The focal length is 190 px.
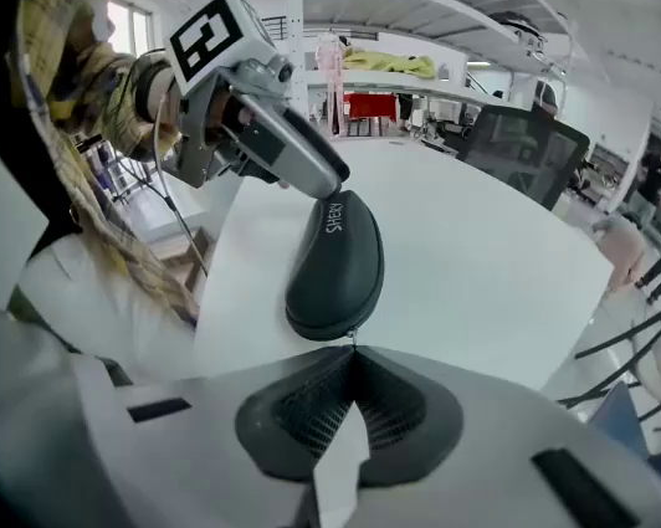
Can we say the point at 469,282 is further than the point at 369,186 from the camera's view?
No

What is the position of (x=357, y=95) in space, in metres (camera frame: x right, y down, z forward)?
(0.344, -2.604, 2.255)

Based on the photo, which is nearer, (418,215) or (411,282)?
(411,282)

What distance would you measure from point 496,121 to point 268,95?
36.69 inches

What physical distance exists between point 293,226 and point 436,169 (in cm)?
39.2

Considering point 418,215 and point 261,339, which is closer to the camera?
point 261,339

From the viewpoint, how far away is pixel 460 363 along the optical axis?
0.392 feet

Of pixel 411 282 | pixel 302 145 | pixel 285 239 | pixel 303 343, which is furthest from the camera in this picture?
pixel 285 239

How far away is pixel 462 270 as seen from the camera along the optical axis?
0.596ft

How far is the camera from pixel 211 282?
20.3cm

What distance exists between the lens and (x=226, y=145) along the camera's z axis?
147 mm

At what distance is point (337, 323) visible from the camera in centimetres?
12.5

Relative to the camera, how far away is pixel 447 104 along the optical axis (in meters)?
2.51

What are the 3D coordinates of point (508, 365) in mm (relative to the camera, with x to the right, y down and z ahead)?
(144, 88, 105)

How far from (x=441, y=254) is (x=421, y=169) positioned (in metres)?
0.31

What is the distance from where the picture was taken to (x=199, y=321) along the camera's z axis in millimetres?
170

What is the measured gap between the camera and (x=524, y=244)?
0.19 meters

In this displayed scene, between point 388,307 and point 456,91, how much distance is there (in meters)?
1.11

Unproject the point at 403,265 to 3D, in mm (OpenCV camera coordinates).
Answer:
(81, 2, 199)

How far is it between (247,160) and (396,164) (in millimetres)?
386

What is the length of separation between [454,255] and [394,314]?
0.380ft

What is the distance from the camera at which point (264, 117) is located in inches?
3.91

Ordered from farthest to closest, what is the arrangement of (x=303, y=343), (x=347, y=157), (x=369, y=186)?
(x=347, y=157)
(x=369, y=186)
(x=303, y=343)
